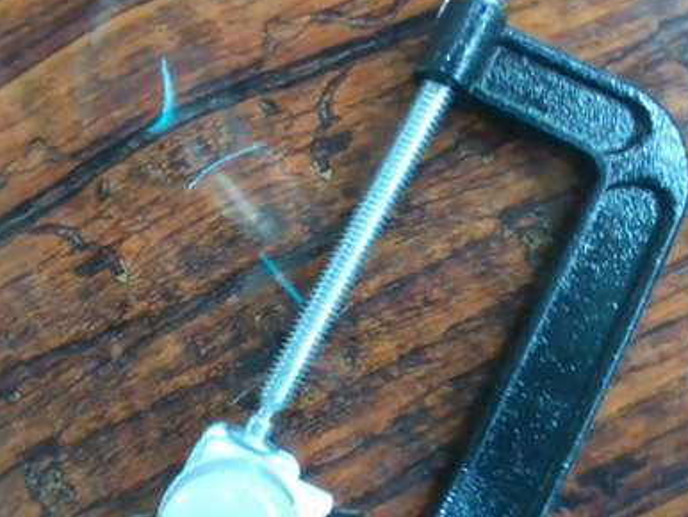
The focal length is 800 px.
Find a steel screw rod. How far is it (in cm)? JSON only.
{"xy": [434, 97], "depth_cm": 34.5}
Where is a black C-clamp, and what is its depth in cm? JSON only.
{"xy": [535, 86], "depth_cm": 35.2}
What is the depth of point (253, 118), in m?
0.370
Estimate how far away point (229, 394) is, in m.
0.364
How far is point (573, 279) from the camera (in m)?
0.350
